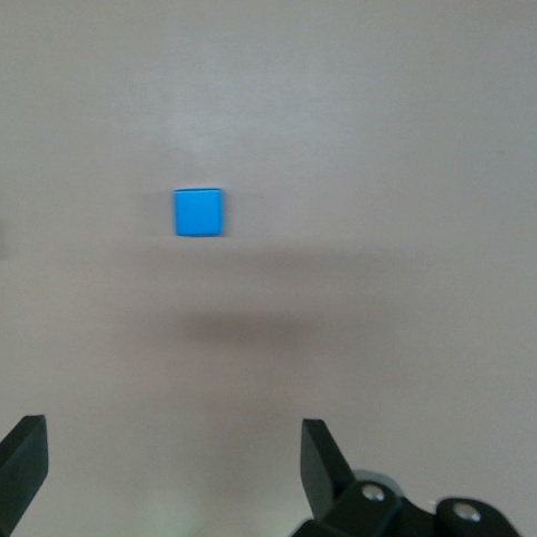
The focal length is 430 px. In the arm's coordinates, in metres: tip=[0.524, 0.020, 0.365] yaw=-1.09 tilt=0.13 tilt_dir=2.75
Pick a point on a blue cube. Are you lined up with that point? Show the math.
Blue cube: at (198, 212)
Going straight down, the gripper lands at: (224, 259)
Gap right in the picture ≈ -0.025 m
Gap up in the picture ≈ 0.060 m
Picture right, in the arm's axes = (cos(yaw), sin(yaw)) = (cos(-1.09), sin(-1.09)) = (0.462, -0.887)
Picture up, in the arm's axes = (-sin(yaw), cos(yaw)) = (0.887, 0.462)
Move = gap right × picture right + gap up × picture up = -0.025 × (0.462, -0.887) + 0.060 × (0.887, 0.462) = (0.042, 0.050) m
Target = tip + move = (0.524, 0.020) + (0.042, 0.050) = (0.566, 0.070) m
Distance to move = √(0.042² + 0.050²) = 0.065 m
Lined up (within 0.02 m)? 0.065 ≥ 0.02, so no
